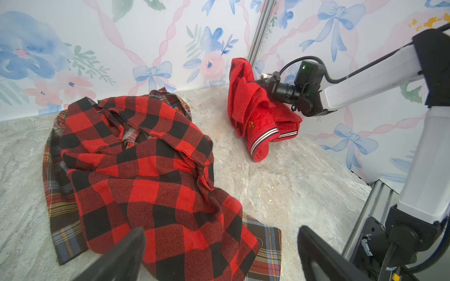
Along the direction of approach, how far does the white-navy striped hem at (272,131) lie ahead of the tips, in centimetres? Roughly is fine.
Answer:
36 cm ahead.
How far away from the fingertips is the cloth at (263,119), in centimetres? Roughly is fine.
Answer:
41 cm in a straight line.
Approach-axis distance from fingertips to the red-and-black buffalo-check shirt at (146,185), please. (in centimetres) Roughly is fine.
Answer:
15 cm.
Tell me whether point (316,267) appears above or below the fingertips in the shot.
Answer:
In the shot, point (316,267) is below the fingertips.
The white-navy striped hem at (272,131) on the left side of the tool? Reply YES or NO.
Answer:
NO.
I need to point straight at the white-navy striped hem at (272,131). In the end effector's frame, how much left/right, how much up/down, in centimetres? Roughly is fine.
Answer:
To line the gripper up with the white-navy striped hem at (272,131) in its own frame, it should move 15 cm right and 9 cm down.
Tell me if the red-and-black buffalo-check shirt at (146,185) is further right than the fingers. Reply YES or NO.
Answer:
NO.
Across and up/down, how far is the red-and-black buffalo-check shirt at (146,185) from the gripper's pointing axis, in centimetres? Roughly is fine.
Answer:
Move the gripper 12 cm left and 9 cm down.
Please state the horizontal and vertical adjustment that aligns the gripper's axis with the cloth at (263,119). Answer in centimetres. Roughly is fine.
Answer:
The sideways and vertical offset from the gripper's axis to the cloth at (263,119) is 13 cm right and 6 cm down.
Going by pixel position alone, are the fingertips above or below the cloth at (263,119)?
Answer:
The fingertips appear below the cloth at (263,119) in the photo.
